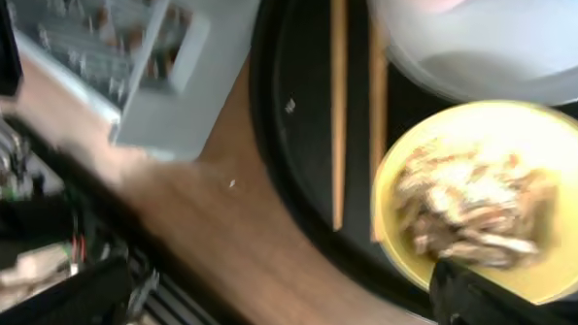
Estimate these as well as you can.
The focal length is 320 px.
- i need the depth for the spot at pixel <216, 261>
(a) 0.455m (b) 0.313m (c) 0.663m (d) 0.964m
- b
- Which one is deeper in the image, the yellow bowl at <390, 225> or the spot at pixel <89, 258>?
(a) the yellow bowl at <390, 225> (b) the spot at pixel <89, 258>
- b
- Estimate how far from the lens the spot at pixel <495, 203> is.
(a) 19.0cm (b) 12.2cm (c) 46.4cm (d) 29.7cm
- a
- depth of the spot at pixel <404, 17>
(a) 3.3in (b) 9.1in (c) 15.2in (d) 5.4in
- b
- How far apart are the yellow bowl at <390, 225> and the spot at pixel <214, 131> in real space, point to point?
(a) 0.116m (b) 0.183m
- b
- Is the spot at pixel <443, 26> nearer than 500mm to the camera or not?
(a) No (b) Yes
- b
